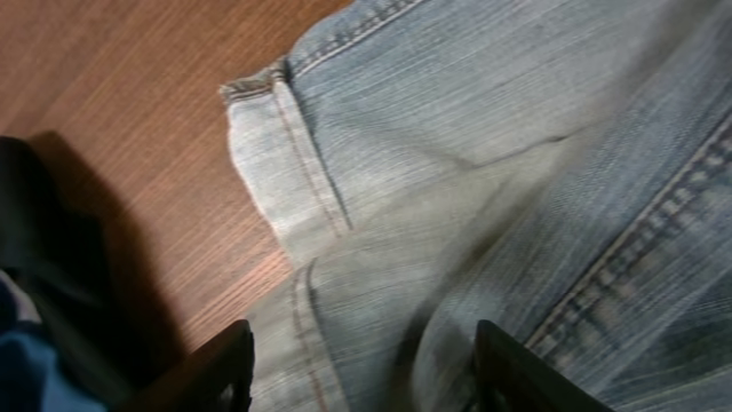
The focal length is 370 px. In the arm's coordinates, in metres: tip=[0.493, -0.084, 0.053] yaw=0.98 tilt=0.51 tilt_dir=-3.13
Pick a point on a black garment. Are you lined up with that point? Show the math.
Black garment: pixel (52, 246)
Spot straight below the gripper: (395, 300)
Error right in the picture ≈ -0.154 m
Error up in the picture ≈ 0.012 m
Picture right, in the arm's axes = (cos(yaw), sin(yaw)) = (cos(0.98), sin(0.98)) = (0.557, 0.830)
Picture up, in the arm's axes = (-sin(yaw), cos(yaw)) = (-0.830, 0.557)
Move = error right × picture right + error up × picture up = -0.154 × (0.557, 0.830) + 0.012 × (-0.830, 0.557) = (-0.096, -0.121) m
Goal = tip + move = (0.493, -0.084) + (-0.096, -0.121) = (0.397, -0.205) m
Length of the move = √((-0.096)² + (-0.121)²) = 0.154 m
Lined up (within 0.02 m)? 0.154 ≥ 0.02, so no
